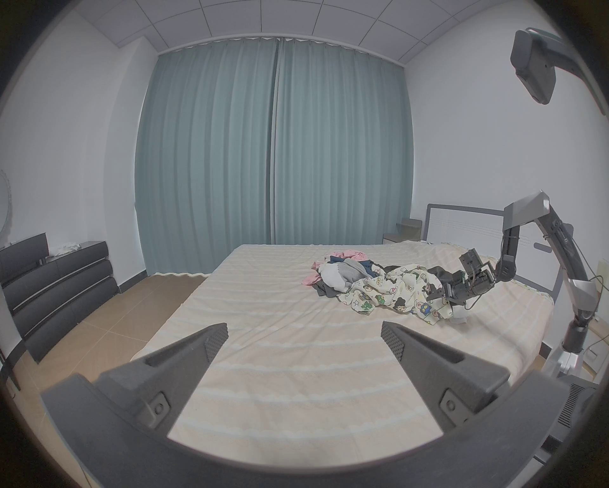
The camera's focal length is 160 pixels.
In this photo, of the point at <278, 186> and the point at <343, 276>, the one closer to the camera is the point at <343, 276>.
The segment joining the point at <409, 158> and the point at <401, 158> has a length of 0.15 m.
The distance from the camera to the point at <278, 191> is 1.59 m.
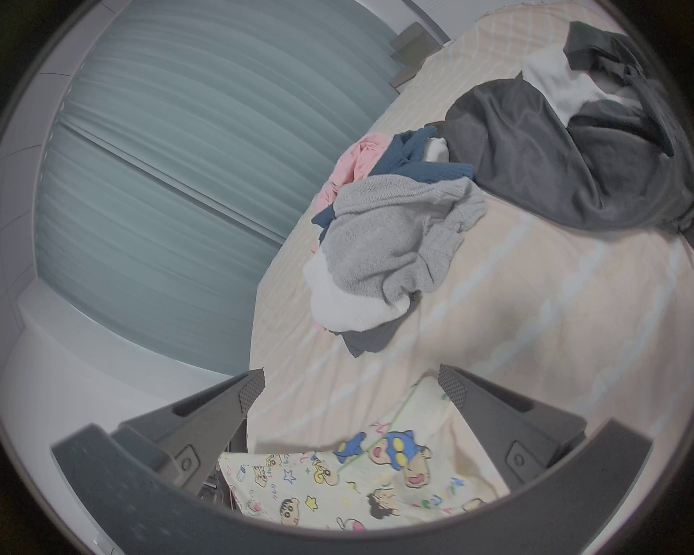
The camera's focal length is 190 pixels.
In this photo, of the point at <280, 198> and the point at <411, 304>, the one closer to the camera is the point at <411, 304>.
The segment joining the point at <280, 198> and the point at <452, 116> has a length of 1.08 m.
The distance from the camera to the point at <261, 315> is 0.78 m.
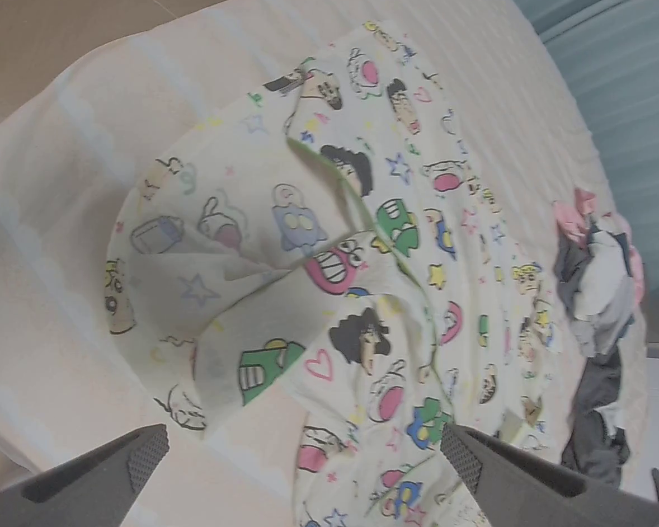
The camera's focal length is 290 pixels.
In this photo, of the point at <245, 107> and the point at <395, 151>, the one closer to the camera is the point at <245, 107>.
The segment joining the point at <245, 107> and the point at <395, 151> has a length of 0.13 m.
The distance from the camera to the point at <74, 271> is 0.14 m.
